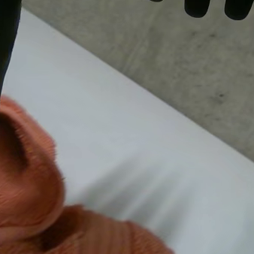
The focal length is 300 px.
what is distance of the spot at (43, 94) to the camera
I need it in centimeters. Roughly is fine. About 43 cm.
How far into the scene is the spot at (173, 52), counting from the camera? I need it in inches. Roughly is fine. That's 24 in.
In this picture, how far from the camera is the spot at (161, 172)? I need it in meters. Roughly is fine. The depth is 0.39 m.
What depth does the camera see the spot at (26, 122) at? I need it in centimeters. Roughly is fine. Around 16 cm.
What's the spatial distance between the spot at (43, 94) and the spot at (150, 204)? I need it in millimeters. Around 221 mm, point to point.
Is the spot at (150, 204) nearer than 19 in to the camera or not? Yes
